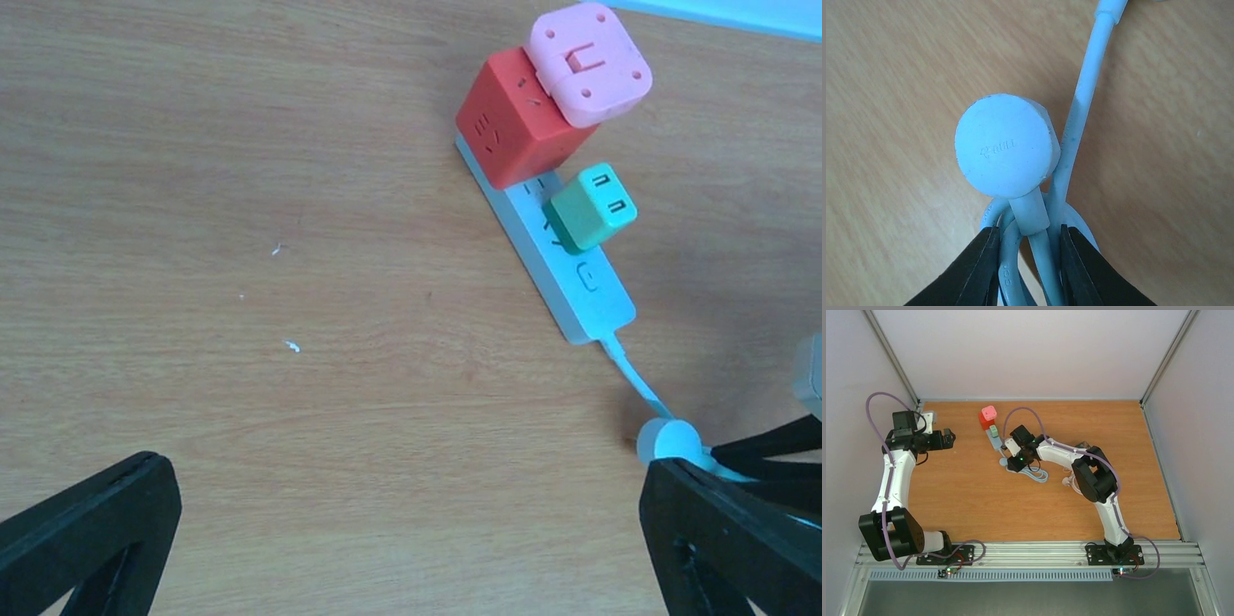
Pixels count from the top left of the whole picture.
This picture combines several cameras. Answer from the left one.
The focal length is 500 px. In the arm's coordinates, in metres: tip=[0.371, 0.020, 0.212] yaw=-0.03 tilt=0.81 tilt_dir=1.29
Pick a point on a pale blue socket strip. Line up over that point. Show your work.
Pale blue socket strip: at (580, 280)
Going straight down, the gripper lands at: (321, 474)
Offset right in the image ≈ 0.156 m
Offset up in the image ≈ 0.120 m
Image right, in the arm's axes = (cos(yaw), sin(yaw)) = (cos(-0.03), sin(-0.03)) = (1.000, -0.030)
Image up, in the arm's axes = (-sin(yaw), cos(yaw)) = (0.030, 1.000)
Move = offset right × image right + offset up × image up = 0.156 × (1.000, -0.030) + 0.120 × (0.030, 1.000) = (0.160, 0.115) m
Goal = tip + move = (0.371, 0.020) + (0.160, 0.115) = (0.531, 0.135) m
Distance to move = √(0.160² + 0.115²) = 0.197 m
Already lined up (within 0.02 m)? 0.197 ≥ 0.02, so no
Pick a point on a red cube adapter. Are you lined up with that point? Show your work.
Red cube adapter: at (514, 119)
Going straight down, the gripper lands at: (321, 474)
Offset right in the image ≈ 0.088 m
Offset up in the image ≈ 0.191 m
Image right, in the arm's axes = (cos(yaw), sin(yaw)) = (cos(-0.03), sin(-0.03)) = (1.000, -0.030)
Image up, in the arm's axes = (-sin(yaw), cos(yaw)) = (0.030, 1.000)
Move = offset right × image right + offset up × image up = 0.088 × (1.000, -0.030) + 0.191 × (0.030, 1.000) = (0.094, 0.188) m
Goal = tip + move = (0.371, 0.020) + (0.094, 0.188) = (0.465, 0.208) m
Distance to move = √(0.094² + 0.188²) = 0.210 m
Lined up (within 0.02 m)? 0.210 ≥ 0.02, so no
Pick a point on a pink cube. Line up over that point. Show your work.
Pink cube: at (591, 62)
Going straight down, the gripper lands at: (321, 474)
Offset right in the image ≈ 0.123 m
Offset up in the image ≈ 0.214 m
Image right, in the arm's axes = (cos(yaw), sin(yaw)) = (cos(-0.03), sin(-0.03)) = (1.000, -0.030)
Image up, in the arm's axes = (-sin(yaw), cos(yaw)) = (0.030, 1.000)
Move = offset right × image right + offset up × image up = 0.123 × (1.000, -0.030) + 0.214 × (0.030, 1.000) = (0.129, 0.210) m
Goal = tip + move = (0.371, 0.020) + (0.129, 0.210) = (0.500, 0.230) m
Distance to move = √(0.129² + 0.210²) = 0.246 m
Already lined up (within 0.02 m)? 0.246 ≥ 0.02, so no
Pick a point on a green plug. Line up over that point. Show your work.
Green plug: at (591, 205)
Going straight down, the gripper lands at: (321, 474)
Offset right in the image ≈ 0.141 m
Offset up in the image ≈ 0.149 m
Image right, in the arm's axes = (cos(yaw), sin(yaw)) = (cos(-0.03), sin(-0.03)) = (1.000, -0.030)
Image up, in the arm's axes = (-sin(yaw), cos(yaw)) = (0.030, 1.000)
Move = offset right × image right + offset up × image up = 0.141 × (1.000, -0.030) + 0.149 × (0.030, 1.000) = (0.145, 0.145) m
Goal = tip + move = (0.371, 0.020) + (0.145, 0.145) = (0.516, 0.165) m
Distance to move = √(0.145² + 0.145²) = 0.205 m
Already lined up (within 0.02 m)? 0.205 ≥ 0.02, so no
